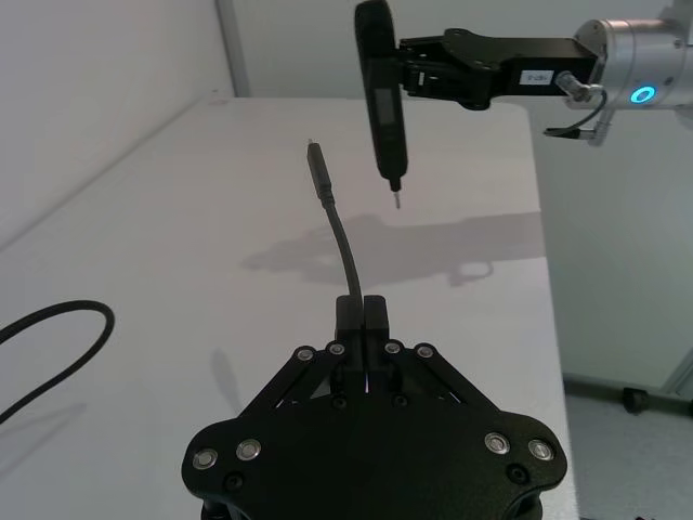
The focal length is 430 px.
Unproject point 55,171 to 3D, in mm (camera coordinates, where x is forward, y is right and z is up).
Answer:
(497, -342, 106)

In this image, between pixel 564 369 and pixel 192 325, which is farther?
pixel 564 369

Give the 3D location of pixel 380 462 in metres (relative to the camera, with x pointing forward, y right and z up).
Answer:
(0.101, 0.008, -0.048)

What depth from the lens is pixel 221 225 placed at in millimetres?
418

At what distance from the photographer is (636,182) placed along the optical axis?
0.70 m

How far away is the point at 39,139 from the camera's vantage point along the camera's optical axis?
473mm

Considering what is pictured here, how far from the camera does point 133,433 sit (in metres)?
0.26

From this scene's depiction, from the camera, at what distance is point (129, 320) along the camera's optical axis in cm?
33.1

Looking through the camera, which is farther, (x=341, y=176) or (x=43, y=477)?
(x=341, y=176)

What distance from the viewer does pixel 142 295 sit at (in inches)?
13.84

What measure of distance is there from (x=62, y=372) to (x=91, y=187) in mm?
292

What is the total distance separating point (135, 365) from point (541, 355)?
10.80 inches

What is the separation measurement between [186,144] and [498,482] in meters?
0.58

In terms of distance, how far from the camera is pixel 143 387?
0.927 feet

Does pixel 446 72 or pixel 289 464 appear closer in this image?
pixel 289 464

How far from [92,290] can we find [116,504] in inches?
7.69

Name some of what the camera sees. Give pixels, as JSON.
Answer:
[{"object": "plug", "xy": [315, 163]}]

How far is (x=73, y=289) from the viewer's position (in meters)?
0.36
